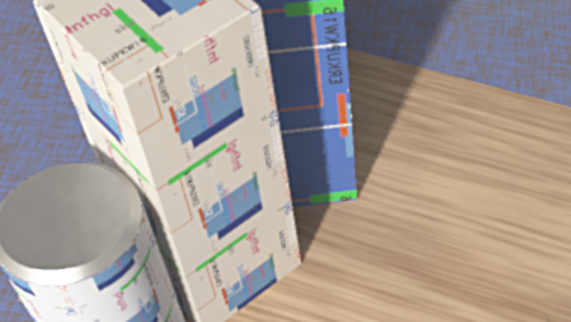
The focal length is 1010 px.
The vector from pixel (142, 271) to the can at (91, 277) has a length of 32 millimetres.
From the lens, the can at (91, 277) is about 445 millimetres away.
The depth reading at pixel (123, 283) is 461 millimetres.
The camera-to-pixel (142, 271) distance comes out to 471 millimetres.
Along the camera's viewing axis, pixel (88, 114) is 471 millimetres out.
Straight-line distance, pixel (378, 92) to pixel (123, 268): 251 millimetres.
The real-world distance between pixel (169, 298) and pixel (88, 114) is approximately 104 millimetres.
